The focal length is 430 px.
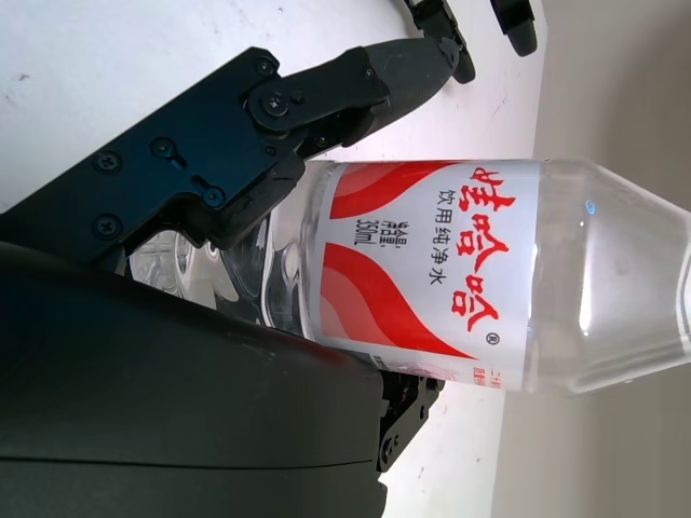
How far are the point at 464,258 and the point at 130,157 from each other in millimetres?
63

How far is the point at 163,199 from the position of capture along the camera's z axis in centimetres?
7.1

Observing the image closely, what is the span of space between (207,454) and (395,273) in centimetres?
4.7

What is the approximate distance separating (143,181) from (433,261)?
0.055 meters

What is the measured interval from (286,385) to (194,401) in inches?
0.65

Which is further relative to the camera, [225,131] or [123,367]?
[225,131]

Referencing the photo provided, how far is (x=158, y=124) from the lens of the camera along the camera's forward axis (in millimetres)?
74

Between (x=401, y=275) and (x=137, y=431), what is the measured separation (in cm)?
5.4

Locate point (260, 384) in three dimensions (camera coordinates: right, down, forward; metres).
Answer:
(-0.015, 0.020, 0.067)

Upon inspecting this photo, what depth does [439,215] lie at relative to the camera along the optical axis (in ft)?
0.283

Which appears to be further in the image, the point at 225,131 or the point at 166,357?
the point at 225,131

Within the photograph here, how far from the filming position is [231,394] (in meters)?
0.063

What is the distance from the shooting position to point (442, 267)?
8.5 cm

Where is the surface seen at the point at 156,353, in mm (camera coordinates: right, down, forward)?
(-26, 12, 55)

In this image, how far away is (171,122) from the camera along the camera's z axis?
7.5cm

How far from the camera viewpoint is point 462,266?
8.4cm

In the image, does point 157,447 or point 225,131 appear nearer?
point 157,447

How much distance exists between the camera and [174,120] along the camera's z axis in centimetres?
7.5

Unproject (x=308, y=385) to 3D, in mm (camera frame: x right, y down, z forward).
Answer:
(-8, 22, 75)

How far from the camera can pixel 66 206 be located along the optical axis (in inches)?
2.56
